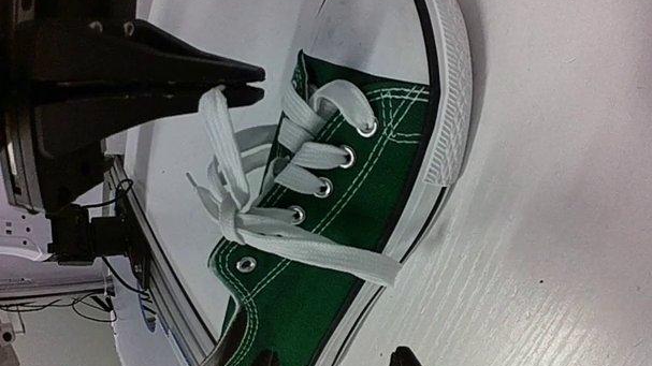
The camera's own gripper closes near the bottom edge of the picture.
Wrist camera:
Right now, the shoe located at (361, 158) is 8.1 cm from the gripper tips.
